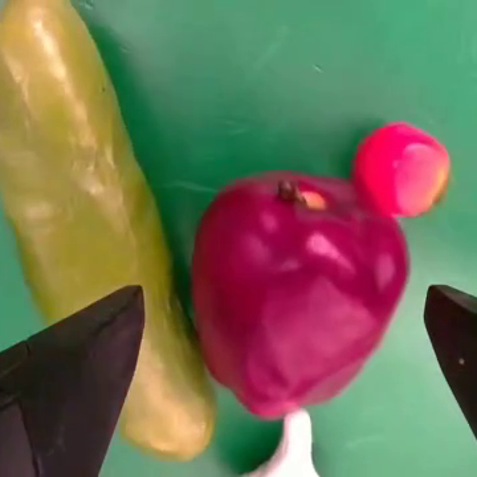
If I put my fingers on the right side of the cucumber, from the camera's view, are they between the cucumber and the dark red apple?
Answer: Yes
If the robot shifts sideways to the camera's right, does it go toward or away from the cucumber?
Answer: Away from
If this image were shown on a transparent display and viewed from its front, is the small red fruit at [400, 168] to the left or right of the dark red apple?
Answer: Right
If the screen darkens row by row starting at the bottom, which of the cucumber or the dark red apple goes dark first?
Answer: The dark red apple
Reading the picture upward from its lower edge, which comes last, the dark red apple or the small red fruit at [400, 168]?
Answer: The small red fruit
